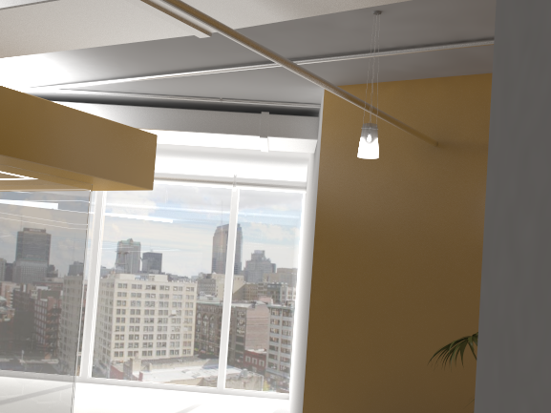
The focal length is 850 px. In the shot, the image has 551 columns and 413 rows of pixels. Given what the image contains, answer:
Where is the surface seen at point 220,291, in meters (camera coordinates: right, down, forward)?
(-1.16, 1.77, 17.56)

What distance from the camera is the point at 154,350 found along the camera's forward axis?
57.2 feet

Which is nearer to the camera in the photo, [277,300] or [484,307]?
[484,307]

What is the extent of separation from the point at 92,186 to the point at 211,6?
4.91 meters

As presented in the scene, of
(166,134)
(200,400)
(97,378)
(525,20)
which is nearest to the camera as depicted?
(525,20)

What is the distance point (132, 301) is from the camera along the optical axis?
17.5 m

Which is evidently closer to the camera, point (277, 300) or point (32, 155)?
point (32, 155)

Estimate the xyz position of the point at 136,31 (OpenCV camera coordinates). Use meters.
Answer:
(-1.07, -1.34, 6.51)

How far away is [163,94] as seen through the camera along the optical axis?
1064 cm

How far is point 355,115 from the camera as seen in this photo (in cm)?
952

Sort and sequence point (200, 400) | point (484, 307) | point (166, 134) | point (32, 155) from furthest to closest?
point (200, 400)
point (166, 134)
point (32, 155)
point (484, 307)

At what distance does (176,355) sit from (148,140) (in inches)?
316

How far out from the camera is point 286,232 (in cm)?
1769

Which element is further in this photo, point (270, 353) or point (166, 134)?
point (270, 353)

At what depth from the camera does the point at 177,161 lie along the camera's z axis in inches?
632

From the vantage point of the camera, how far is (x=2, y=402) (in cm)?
904

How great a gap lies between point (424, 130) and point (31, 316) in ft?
15.7

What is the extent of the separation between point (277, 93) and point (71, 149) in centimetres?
258

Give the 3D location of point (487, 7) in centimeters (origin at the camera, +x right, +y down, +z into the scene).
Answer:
(169, -159, 694)

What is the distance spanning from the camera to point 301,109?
11.0 metres

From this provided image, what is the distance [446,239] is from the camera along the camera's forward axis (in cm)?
881

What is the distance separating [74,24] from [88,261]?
38.6 ft

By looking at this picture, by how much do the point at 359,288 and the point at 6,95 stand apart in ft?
13.9
